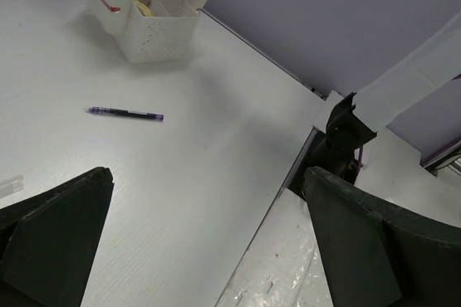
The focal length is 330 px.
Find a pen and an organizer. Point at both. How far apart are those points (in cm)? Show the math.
Pen: at (98, 111), depth ≈ 49.2 cm
Organizer: at (161, 36), depth ≈ 57.7 cm
Offset in the image plane ≈ 16.1 cm
Depth offset = 57.7 − 49.2 = 8.5 cm
Total distance = √(offset in the image plane² + depth offset²) = √(16.1² + 8.5²) = 18.2 cm
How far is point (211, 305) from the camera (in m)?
0.385
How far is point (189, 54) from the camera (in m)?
0.692
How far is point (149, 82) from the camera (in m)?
0.583
